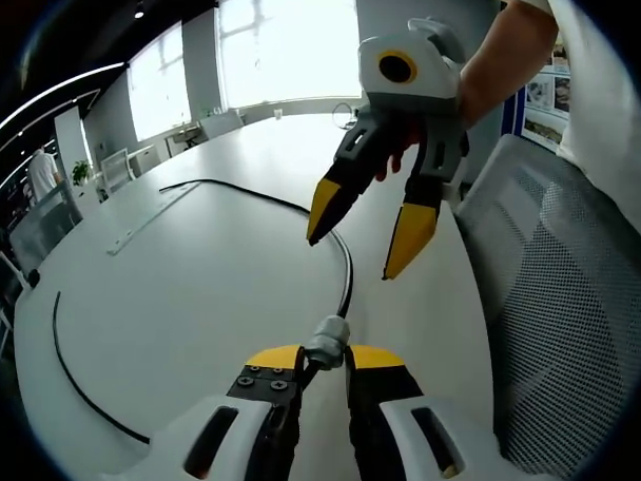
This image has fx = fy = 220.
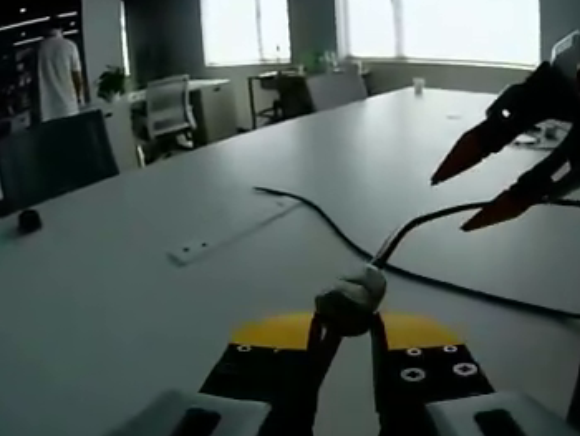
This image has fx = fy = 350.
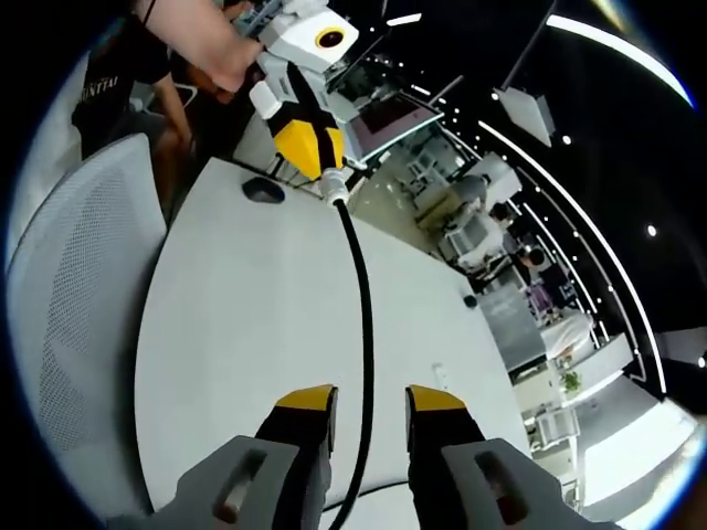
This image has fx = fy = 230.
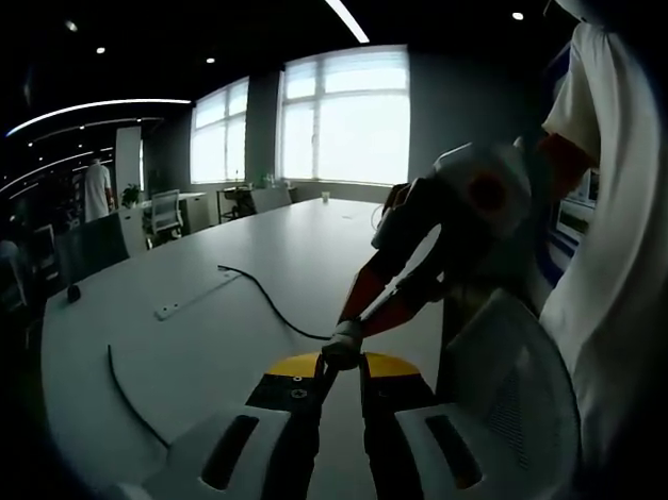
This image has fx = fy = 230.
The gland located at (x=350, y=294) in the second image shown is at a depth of 12.6 centimetres.
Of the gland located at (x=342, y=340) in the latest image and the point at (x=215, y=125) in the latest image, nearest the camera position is the gland located at (x=342, y=340) in the latest image.
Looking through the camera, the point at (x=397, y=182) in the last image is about 239.2 centimetres away.
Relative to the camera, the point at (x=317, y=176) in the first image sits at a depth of 46.1 centimetres.
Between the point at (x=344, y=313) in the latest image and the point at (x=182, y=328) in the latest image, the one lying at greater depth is the point at (x=182, y=328) in the latest image.
